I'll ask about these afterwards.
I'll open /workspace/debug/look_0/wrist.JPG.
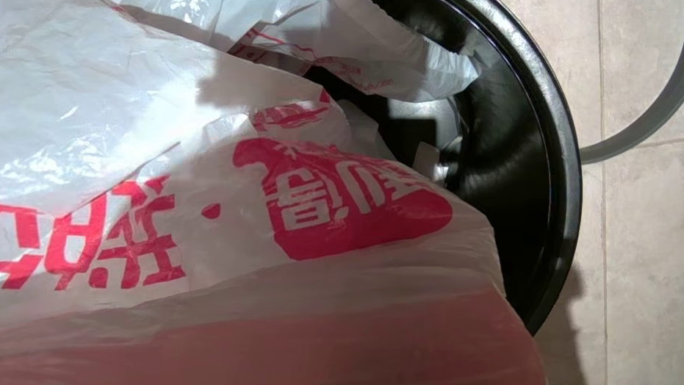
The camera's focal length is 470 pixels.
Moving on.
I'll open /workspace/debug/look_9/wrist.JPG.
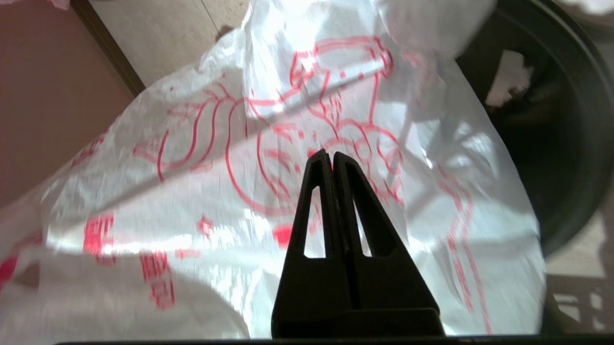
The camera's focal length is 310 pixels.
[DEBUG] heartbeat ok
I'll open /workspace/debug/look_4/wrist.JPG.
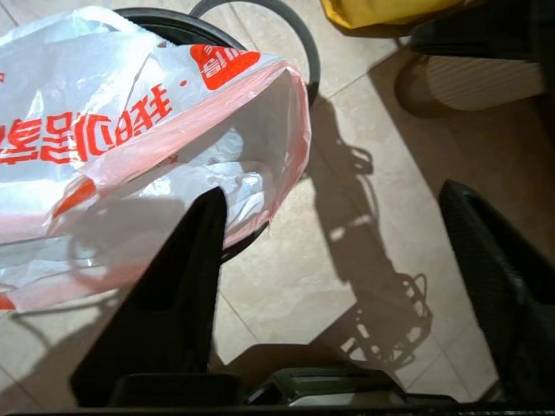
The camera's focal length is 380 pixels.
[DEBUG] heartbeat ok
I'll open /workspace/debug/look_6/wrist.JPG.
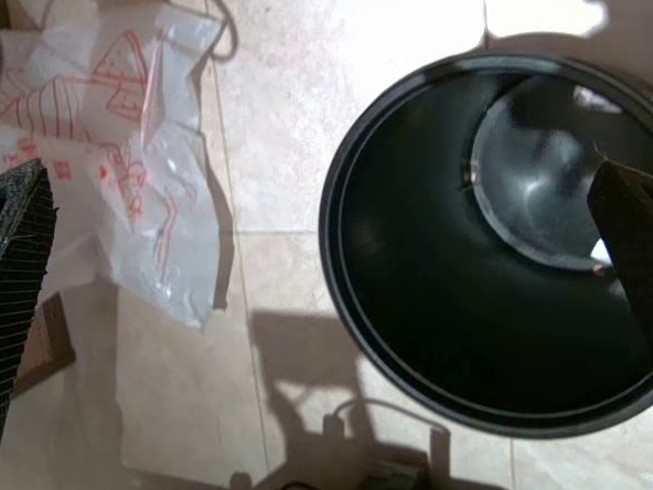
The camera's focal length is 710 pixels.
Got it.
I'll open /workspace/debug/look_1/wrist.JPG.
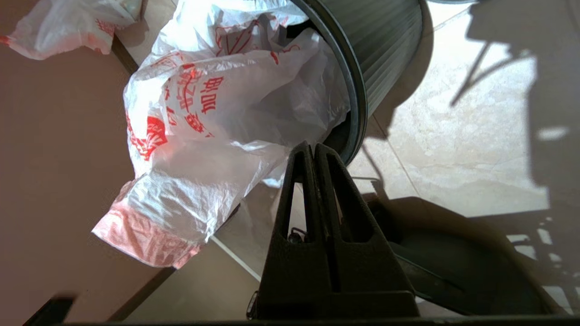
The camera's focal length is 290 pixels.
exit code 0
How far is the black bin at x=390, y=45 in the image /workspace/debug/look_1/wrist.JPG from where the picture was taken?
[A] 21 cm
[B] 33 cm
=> [B] 33 cm
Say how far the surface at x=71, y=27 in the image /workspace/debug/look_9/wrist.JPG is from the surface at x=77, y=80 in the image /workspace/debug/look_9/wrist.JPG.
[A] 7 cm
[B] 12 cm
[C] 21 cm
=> [B] 12 cm
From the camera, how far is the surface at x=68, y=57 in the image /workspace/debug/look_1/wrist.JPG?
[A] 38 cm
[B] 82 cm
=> [B] 82 cm
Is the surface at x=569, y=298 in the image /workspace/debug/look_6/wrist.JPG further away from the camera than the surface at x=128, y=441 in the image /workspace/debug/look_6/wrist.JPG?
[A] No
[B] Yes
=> [A] No
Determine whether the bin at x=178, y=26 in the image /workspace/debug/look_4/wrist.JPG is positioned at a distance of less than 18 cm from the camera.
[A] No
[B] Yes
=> [A] No
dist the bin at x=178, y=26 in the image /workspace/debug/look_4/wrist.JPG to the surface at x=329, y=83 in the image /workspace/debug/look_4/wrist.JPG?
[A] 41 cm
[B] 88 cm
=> [A] 41 cm
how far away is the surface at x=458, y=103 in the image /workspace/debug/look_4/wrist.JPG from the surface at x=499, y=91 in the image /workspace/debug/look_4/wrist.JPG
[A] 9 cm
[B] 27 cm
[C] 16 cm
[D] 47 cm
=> [A] 9 cm
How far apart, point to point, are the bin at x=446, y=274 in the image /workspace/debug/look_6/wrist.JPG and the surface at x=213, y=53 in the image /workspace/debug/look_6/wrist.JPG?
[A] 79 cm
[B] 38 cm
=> [B] 38 cm
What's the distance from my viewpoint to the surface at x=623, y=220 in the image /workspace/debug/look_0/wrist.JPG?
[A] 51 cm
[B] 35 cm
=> [A] 51 cm
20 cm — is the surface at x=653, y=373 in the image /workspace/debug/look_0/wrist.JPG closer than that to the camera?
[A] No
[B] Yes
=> [A] No
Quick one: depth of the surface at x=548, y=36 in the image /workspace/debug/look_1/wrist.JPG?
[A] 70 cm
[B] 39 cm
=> [B] 39 cm
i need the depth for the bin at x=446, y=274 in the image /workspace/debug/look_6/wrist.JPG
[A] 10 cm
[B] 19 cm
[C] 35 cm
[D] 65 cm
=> [D] 65 cm
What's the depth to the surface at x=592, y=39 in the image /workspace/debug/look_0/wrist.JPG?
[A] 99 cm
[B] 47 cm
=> [B] 47 cm
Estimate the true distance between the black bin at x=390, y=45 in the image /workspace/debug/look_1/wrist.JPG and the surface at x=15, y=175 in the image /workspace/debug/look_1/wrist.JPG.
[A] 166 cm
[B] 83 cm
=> [B] 83 cm
